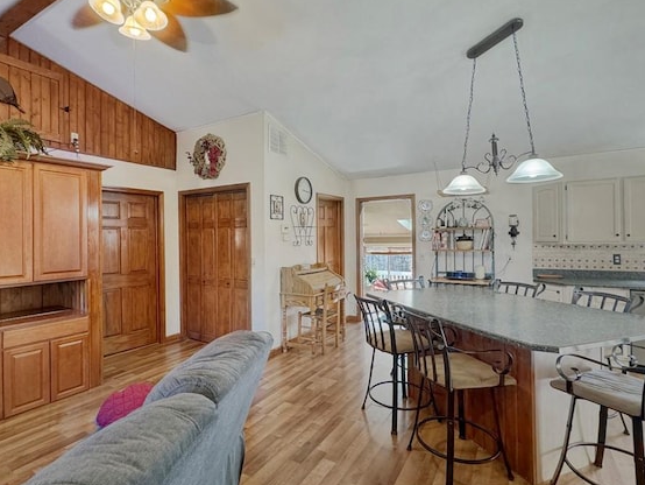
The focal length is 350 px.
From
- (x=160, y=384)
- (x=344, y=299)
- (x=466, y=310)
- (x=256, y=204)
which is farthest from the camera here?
(x=344, y=299)

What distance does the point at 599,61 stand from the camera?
2.93 meters

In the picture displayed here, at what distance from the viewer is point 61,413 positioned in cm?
277

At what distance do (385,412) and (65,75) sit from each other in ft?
15.1

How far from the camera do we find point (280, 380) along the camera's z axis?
3.37 m

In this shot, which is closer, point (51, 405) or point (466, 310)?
point (466, 310)

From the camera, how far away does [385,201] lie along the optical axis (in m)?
5.69

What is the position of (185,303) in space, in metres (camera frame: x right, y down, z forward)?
(-1.90, 0.84, 4.73)

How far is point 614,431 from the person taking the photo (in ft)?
8.14

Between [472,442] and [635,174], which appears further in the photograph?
[635,174]

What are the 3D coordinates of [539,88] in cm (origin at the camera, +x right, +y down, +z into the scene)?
(205, -146, 331)

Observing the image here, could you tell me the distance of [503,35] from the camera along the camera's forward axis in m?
2.68

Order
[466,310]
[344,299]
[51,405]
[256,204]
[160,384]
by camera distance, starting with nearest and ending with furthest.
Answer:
[160,384] < [466,310] < [51,405] < [256,204] < [344,299]

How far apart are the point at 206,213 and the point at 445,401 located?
351 centimetres

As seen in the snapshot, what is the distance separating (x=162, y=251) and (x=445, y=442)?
383 cm

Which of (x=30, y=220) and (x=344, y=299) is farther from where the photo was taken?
(x=344, y=299)

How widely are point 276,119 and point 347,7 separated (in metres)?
1.76

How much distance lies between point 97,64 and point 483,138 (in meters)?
4.38

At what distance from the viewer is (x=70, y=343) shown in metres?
3.03

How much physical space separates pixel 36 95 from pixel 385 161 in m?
4.13

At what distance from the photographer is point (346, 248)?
5645 millimetres

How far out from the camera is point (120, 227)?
4.14 m

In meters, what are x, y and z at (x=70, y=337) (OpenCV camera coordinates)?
(-2.25, 0.84, 3.02)
